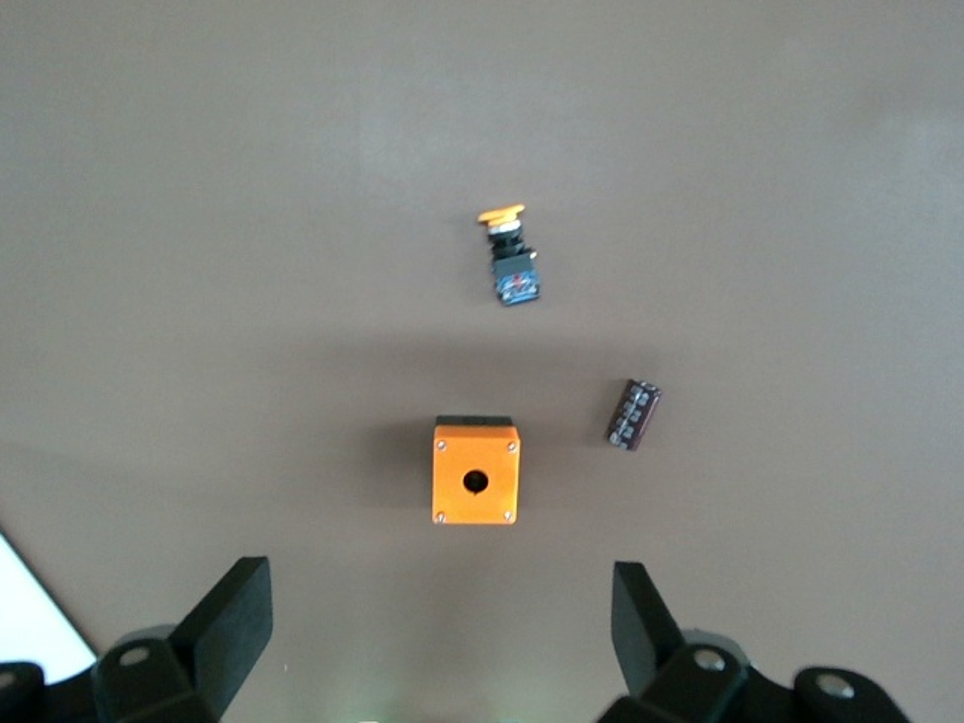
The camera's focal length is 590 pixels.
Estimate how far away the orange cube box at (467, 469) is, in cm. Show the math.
Physical span ≈ 7.0 cm
Edges: (434, 469), (518, 469)
Apparent span = 518 - 434 = 84 px
Depth = focal length * physical span / apparent span = 590 * 7.0 / 84 = 49.2 cm
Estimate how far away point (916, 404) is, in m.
0.56
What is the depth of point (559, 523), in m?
0.57
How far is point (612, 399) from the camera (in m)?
0.55
